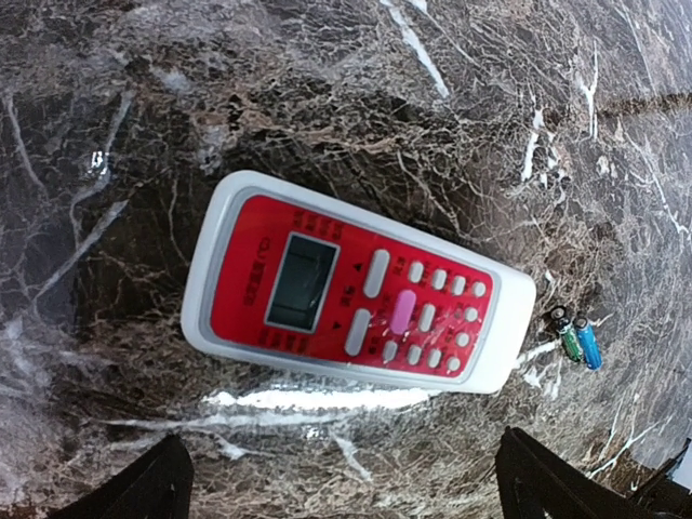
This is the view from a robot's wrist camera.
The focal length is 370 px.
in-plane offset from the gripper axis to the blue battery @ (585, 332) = right 14 cm and down 2 cm
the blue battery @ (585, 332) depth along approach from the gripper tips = 8 cm
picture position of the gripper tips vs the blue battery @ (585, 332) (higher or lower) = lower
